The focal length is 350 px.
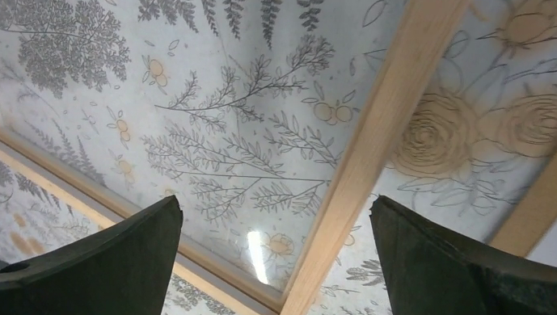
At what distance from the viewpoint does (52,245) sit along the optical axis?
0.399m

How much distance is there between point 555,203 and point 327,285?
134mm

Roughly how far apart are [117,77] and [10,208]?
0.300m

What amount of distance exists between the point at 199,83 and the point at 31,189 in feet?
0.896

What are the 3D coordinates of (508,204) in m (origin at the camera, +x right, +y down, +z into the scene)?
(0.100, 0.021, 0.151)

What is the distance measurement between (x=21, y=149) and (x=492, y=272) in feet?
1.220

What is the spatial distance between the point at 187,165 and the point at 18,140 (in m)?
0.199

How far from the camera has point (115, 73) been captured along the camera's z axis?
0.224 metres

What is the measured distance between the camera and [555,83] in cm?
12.5

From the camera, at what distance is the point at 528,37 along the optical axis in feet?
0.403

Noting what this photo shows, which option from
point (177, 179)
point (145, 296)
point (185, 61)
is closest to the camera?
point (145, 296)

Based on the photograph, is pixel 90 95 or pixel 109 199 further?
pixel 109 199

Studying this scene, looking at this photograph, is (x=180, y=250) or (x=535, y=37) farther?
(x=180, y=250)

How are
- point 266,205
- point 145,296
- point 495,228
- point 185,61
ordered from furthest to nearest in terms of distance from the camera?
1. point 266,205
2. point 185,61
3. point 495,228
4. point 145,296

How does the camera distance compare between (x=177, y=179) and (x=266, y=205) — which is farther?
(x=177, y=179)

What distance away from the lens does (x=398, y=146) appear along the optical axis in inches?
6.37

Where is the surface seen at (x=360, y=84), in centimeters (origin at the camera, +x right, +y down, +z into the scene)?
(3.6, -3.3, 15.7)

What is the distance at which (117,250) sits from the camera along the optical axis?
0.301 feet

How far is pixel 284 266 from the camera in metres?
0.234

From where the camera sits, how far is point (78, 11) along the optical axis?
21.4 centimetres

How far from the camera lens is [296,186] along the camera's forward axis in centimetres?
19.9

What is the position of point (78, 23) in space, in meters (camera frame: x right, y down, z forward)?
(-0.126, -0.084, 0.218)

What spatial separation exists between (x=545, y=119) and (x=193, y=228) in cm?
22.0
